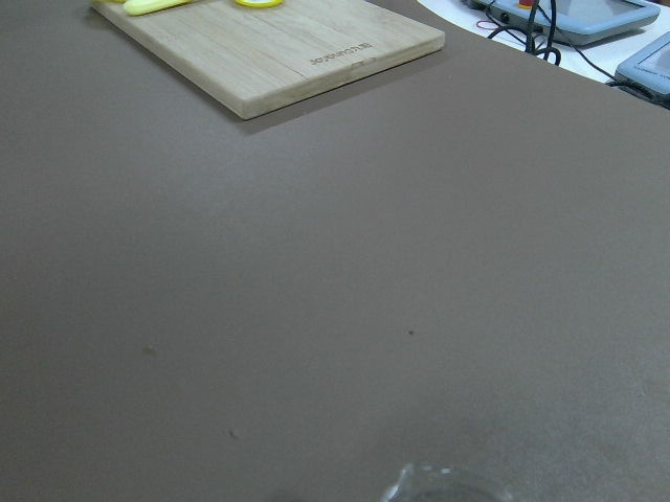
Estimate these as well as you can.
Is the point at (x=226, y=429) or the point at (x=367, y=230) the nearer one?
the point at (x=226, y=429)
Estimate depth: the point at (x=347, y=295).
10.1 inches
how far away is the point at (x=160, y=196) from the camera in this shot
12.3 inches
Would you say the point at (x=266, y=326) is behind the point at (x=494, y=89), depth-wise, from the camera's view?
no
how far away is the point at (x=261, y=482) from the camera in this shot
7.4 inches
